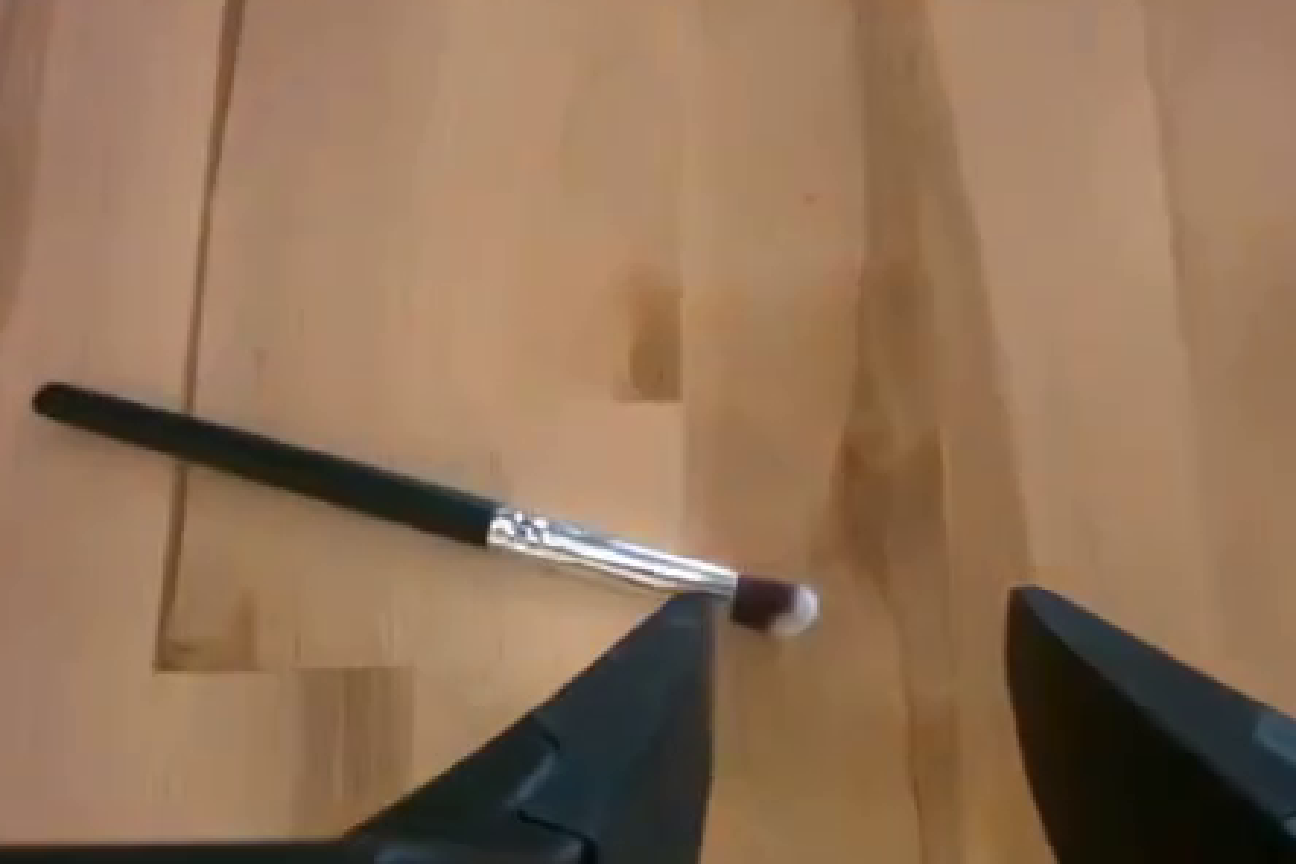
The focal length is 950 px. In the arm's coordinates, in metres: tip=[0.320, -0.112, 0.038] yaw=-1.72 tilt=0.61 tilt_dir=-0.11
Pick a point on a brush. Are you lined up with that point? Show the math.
Brush: pixel (415, 491)
Going straight down, the gripper lands at: (860, 664)
Gap right in the image ≈ -0.074 m
Gap up in the image ≈ 0.027 m
Image right, in the arm's axes = (cos(yaw), sin(yaw)) = (cos(-1.72), sin(-1.72)) = (-0.149, -0.989)
Image up, in the arm's axes = (-sin(yaw), cos(yaw)) = (0.989, -0.149)
Move = gap right × image right + gap up × image up = -0.074 × (-0.149, -0.989) + 0.027 × (0.989, -0.149) = (0.038, 0.069) m
New position = tip + move = (0.320, -0.112) + (0.038, 0.069) = (0.358, -0.043) m
Distance to move = √(0.038² + 0.069²) = 0.079 m
Lined up (within 0.02 m)? 0.079 ≥ 0.02, so no
